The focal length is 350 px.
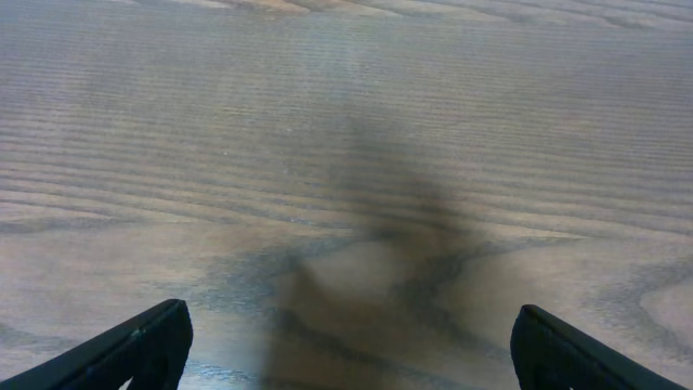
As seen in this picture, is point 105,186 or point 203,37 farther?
point 203,37

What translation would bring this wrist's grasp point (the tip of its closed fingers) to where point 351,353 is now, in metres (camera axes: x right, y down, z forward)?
(0.002, 0.043, 0.076)

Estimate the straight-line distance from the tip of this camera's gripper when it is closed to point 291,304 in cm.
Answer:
9.2

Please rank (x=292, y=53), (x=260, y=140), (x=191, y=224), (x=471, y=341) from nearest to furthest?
1. (x=471, y=341)
2. (x=191, y=224)
3. (x=260, y=140)
4. (x=292, y=53)

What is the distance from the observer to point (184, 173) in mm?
211

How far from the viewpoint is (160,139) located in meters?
0.221

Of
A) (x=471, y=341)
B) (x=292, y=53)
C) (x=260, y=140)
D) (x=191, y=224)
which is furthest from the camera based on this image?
(x=292, y=53)

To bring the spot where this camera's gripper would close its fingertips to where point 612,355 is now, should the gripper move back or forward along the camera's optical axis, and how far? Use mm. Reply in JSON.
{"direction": "back", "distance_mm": 29}

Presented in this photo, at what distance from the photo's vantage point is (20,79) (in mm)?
238

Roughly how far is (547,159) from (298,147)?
0.157 m

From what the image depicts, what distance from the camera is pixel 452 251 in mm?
194

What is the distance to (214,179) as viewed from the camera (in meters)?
0.210

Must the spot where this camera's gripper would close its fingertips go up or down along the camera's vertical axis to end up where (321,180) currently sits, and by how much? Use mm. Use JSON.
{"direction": "up", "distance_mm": 43}

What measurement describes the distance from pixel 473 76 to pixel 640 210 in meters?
0.134

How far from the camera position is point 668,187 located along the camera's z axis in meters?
0.215

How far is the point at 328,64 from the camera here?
0.822 ft

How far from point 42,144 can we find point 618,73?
0.394 meters

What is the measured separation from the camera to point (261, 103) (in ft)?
0.768

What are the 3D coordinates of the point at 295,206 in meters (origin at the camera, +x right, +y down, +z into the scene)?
(-0.031, 0.006, 0.203)

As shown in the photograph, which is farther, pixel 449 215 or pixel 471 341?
pixel 449 215

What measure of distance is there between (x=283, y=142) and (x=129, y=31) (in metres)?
0.155

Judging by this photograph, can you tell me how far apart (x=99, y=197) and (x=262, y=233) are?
0.326 feet

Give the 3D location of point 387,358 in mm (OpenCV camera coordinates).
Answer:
(19, 79, 171)

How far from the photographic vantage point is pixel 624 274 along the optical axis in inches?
7.52

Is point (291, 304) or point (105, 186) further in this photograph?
point (105, 186)

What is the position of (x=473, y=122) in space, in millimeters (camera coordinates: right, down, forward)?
(82, -48, 232)

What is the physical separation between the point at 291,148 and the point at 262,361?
120mm
